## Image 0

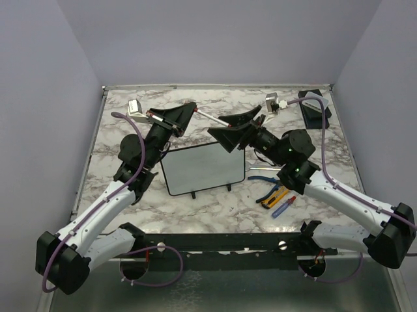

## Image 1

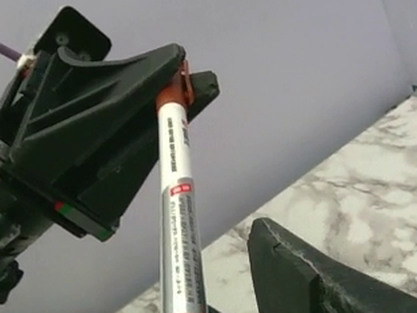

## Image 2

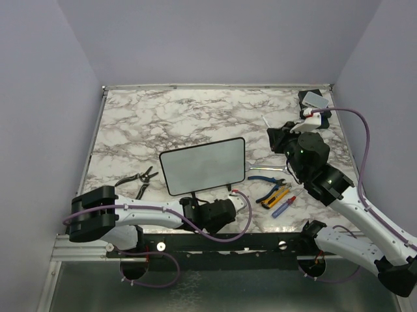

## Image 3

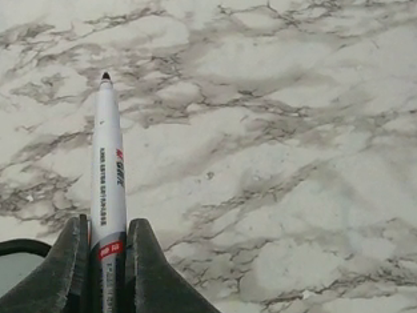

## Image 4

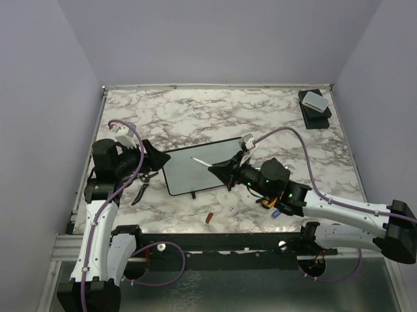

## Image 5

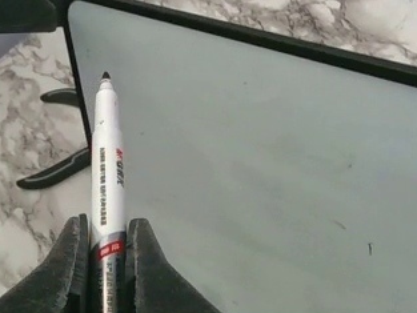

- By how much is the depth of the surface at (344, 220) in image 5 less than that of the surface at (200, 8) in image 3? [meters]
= 0.348
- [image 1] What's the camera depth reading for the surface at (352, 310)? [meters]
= 0.085
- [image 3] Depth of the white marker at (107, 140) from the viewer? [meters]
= 0.160
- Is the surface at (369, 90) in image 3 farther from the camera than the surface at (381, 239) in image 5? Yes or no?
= Yes
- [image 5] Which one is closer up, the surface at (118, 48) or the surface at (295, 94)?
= surface at (295, 94)
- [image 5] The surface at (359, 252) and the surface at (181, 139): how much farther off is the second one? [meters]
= 0.041
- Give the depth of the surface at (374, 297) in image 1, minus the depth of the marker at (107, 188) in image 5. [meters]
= -0.052
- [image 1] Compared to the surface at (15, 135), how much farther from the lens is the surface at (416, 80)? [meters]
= 0.679
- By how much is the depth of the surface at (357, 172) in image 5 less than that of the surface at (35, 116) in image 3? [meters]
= 0.346
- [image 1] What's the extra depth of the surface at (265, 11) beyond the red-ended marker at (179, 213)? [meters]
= 0.642
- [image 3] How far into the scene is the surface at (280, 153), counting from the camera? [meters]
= 0.474
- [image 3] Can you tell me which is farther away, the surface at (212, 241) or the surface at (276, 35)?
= surface at (276, 35)
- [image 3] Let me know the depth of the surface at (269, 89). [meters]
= 0.509
